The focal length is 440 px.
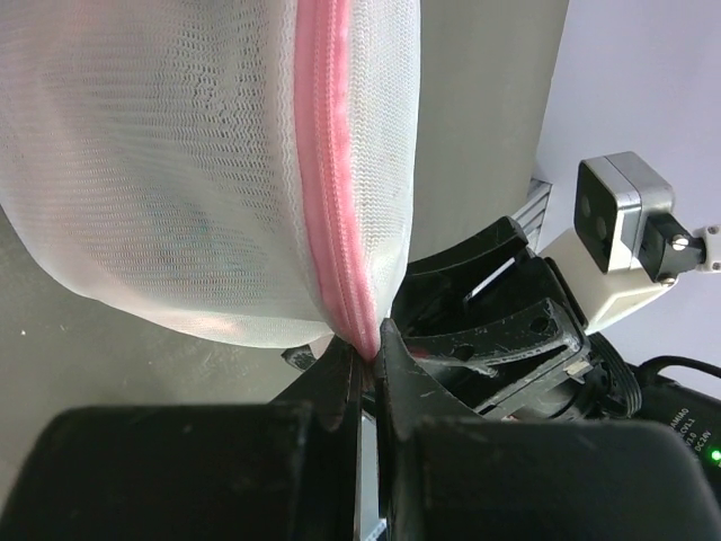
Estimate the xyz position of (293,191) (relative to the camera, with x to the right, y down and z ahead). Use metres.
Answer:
(-0.016, -0.018, 0.098)

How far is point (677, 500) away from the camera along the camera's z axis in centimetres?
2.9

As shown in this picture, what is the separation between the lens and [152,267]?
0.431 feet

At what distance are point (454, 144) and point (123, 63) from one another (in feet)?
1.137

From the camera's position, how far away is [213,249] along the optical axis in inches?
4.84

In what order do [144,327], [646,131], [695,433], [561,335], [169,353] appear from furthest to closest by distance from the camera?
1. [646,131]
2. [169,353]
3. [144,327]
4. [695,433]
5. [561,335]

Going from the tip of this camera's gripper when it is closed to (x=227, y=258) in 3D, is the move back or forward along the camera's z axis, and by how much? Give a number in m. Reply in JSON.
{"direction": "back", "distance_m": 0.027}

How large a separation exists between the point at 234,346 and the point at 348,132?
0.254m

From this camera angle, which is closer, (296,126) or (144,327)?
(296,126)

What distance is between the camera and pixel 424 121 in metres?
0.365

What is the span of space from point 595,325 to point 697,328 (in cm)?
55.1

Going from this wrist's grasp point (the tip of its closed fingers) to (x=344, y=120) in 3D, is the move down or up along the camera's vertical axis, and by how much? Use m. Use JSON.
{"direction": "up", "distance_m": 0.051}

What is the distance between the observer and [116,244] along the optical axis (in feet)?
0.431

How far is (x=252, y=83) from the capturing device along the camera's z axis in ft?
0.308

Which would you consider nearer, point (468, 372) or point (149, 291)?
point (149, 291)

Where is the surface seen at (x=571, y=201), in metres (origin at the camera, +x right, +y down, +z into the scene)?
(0.308, -0.105, 0.657)

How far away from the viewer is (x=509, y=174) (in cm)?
54.0

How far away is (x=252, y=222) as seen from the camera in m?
0.110

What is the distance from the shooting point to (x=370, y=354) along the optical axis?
0.356 ft

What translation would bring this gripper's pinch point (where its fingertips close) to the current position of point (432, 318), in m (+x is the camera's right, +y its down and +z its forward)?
(0.036, 0.007, 0.099)

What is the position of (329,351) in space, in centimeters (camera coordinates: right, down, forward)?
(-0.9, 2.0, 10.8)

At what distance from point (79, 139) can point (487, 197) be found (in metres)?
0.461

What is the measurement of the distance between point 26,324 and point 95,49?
15.4 cm

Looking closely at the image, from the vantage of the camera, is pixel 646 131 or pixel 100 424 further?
pixel 646 131

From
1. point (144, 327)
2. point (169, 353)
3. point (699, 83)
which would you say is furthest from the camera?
point (699, 83)

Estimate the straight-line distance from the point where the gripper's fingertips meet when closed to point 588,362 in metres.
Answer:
0.103

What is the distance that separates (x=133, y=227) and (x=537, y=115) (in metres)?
0.515
